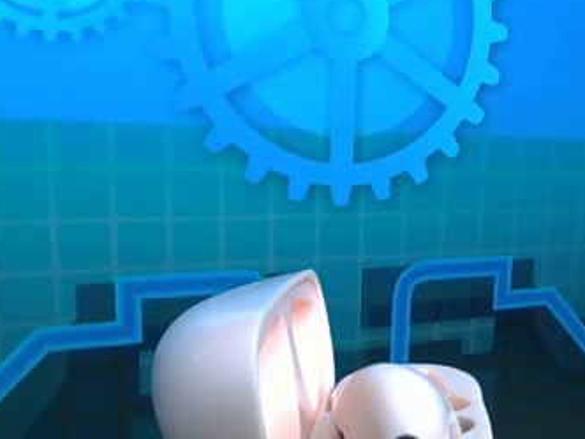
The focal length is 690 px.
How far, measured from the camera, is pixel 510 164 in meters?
0.592

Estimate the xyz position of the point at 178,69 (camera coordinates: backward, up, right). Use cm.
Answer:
(-50.1, 10.4, -7.7)

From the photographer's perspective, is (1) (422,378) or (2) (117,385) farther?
(2) (117,385)

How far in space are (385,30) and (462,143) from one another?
0.115 meters

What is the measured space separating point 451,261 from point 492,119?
0.422 ft

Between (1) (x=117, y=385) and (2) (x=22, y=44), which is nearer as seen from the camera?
(2) (x=22, y=44)

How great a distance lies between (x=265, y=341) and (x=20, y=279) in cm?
45.3

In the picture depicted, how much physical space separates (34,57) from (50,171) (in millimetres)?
74

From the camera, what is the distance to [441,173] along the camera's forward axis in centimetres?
57.3

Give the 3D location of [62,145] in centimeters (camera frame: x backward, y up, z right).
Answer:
(-48.6, 4.8, -15.0)

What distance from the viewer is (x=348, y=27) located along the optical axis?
1.747 ft

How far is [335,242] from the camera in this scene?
1.815 feet

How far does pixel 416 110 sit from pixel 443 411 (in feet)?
1.668

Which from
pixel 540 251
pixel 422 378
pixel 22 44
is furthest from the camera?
pixel 540 251

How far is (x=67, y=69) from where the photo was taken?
1.577ft

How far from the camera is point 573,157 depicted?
61.1cm

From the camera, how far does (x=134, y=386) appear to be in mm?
521

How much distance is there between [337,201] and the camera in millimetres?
549

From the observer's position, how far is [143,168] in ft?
1.650

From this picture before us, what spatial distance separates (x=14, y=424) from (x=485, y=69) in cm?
45.1

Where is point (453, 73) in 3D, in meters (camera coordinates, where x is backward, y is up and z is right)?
(-0.564, 0.122, 0.134)

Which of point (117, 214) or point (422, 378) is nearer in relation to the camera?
point (422, 378)

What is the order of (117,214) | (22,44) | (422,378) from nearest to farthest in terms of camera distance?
(422,378), (22,44), (117,214)
